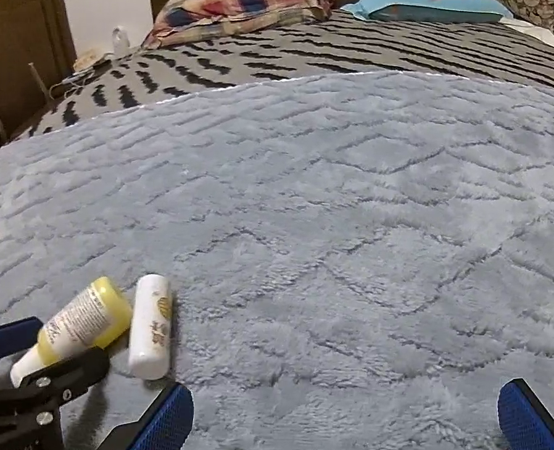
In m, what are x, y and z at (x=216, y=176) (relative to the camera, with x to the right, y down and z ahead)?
(-0.051, -0.040, 0.311)

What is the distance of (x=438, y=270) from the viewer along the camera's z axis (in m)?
0.181

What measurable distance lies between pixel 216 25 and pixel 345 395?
1360 mm

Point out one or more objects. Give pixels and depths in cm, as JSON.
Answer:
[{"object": "plaid pillow", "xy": [245, 2], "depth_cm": 118.5}, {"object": "blue pillow", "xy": [430, 8], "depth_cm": 106.4}, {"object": "striped cover", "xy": [343, 54], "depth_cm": 68.1}]

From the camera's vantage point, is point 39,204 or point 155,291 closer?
point 155,291

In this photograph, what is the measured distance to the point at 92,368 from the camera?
15.8 centimetres

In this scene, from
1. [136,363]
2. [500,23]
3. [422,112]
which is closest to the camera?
[136,363]

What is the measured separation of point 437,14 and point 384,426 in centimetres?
133.6

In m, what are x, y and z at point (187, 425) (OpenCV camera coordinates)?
(-0.031, 0.062, 0.108)

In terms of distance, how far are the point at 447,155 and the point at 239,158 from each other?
0.573 feet

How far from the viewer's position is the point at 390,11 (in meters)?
1.101

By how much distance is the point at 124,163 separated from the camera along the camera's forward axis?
1.281ft

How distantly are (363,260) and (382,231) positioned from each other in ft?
0.090

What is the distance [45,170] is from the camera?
0.436 meters

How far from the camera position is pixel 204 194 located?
0.959ft

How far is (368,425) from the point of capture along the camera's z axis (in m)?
0.123

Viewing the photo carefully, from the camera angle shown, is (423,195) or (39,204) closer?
(423,195)

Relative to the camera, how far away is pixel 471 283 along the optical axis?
169 mm
